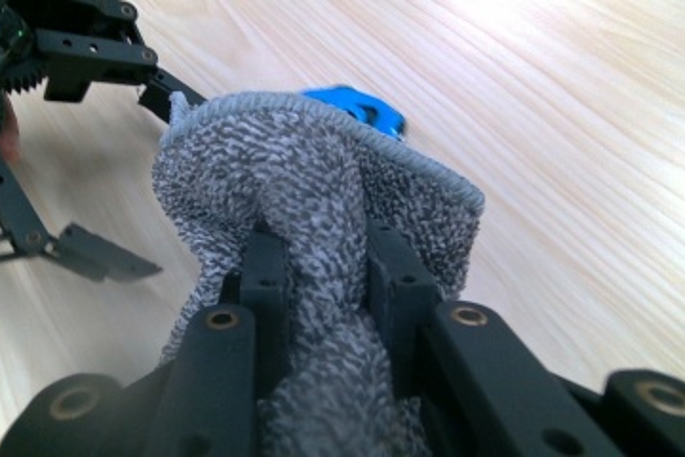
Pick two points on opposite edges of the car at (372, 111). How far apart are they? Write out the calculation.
True size ≈ 4.5 cm
Opposite edges: (324, 88), (405, 127)
Apparent size = √((405 − 324)² + (127 − 88)²) = 90 px
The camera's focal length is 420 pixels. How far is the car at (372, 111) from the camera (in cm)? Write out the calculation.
Depth = focal length × true size ÷ apparent size = 420 × 4.5 ÷ 90 = 21.0 cm
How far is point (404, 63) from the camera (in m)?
0.240
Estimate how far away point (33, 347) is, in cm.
18.5
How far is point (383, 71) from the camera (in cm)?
23.9
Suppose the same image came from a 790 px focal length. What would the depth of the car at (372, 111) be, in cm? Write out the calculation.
Depth = focal length × true size ÷ apparent size = 790 × 4.5 ÷ 90 = 39.5 cm
